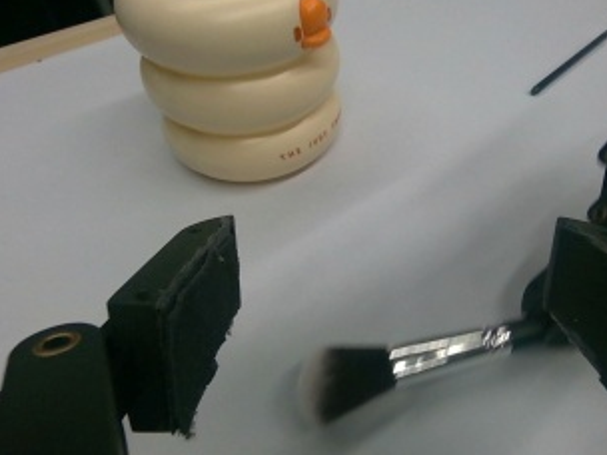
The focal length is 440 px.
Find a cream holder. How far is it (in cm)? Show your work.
Pixel: (256, 102)
Edge pixels: (151, 100), (334, 83)
Size in the image = sqrt((334 - 151)**2 + (100 - 83)**2) = 184 px
Real size ~ 9.1 cm
Distance = focal length * real size / size in the image = 440 * 9.1 / 184 = 21.8 cm
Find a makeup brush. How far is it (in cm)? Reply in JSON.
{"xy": [350, 374], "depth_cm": 16.2}
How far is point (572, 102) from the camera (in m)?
0.299
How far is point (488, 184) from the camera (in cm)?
24.8
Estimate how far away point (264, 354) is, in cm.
18.2
